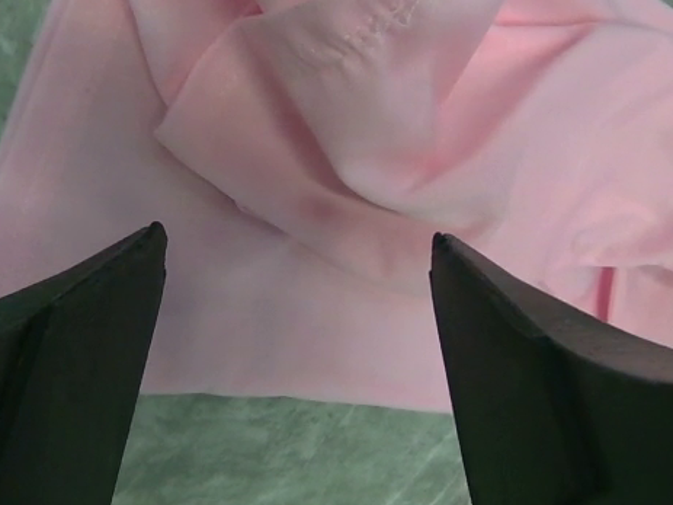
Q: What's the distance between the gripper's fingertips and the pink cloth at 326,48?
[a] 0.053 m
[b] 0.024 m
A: [a] 0.053 m
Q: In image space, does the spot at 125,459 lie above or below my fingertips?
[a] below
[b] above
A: [a] below
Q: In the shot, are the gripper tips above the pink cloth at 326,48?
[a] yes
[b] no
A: [b] no
